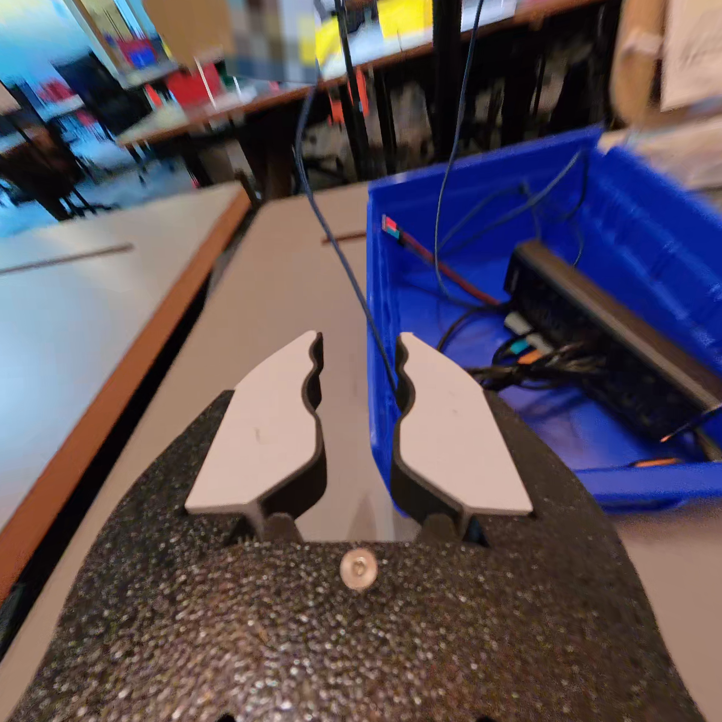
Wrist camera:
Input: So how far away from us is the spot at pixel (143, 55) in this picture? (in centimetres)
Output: Approx. 398.1 cm.
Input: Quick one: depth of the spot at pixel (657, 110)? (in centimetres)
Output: Approx. 26.3 cm.
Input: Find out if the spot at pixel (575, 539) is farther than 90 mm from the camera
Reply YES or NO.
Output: NO.
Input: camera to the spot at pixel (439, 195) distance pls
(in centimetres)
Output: Approx. 31.3 cm.
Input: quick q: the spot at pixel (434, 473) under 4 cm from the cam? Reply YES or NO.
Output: NO.
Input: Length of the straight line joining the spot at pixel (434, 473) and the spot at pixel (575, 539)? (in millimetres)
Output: Approx. 27 mm.
